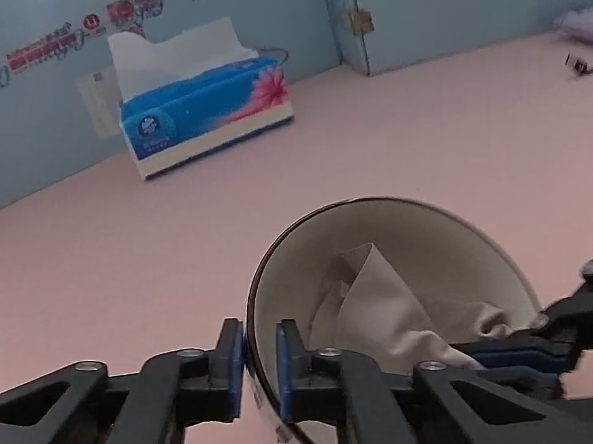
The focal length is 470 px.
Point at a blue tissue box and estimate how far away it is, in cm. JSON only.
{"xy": [182, 119], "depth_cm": 39.9}
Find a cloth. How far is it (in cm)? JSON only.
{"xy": [367, 310], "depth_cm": 17.0}
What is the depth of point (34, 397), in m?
0.081
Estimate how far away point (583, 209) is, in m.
0.243
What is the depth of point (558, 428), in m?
0.062
